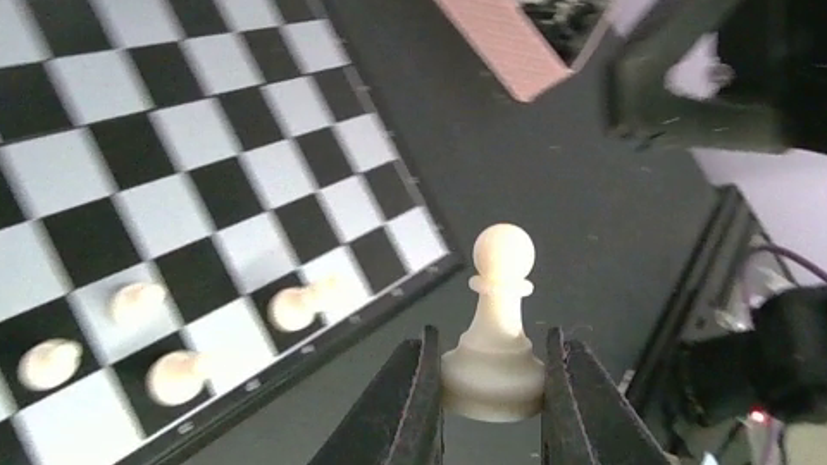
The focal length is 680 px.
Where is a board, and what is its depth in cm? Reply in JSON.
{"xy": [161, 116], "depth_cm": 31.0}
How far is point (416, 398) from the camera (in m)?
0.072
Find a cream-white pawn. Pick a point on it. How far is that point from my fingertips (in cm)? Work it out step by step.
Where the fingertips would meet: at (494, 375), depth ≈ 9.6 cm
Cream-white pawn: at (493, 374), depth ≈ 8.5 cm
Ahead = object depth - fingertip depth = 8.5 - 9.6 = -1.1 cm
Right of the fingertips ≈ 0.0 cm
Down from the fingertips ≈ -0.4 cm
Distance = √(ahead² + right² + down²) = √((-1.1)² + 0.0² + (-0.4)²) = 1.2 cm
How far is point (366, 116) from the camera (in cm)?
40.3
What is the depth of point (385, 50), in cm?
46.3
